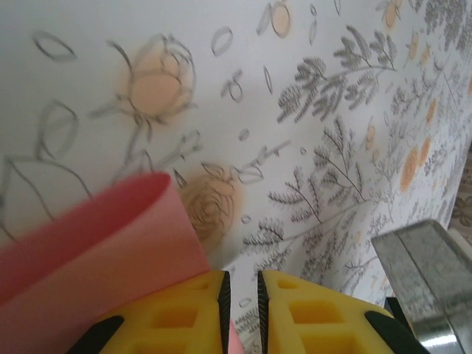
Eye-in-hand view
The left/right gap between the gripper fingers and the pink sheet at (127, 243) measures 27 mm to the left.
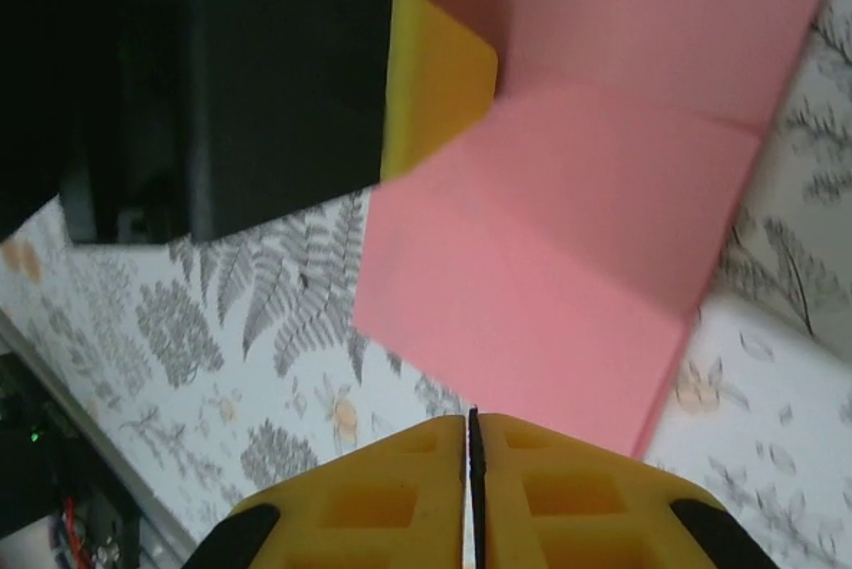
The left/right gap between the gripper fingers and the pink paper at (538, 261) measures 17 mm to the right.
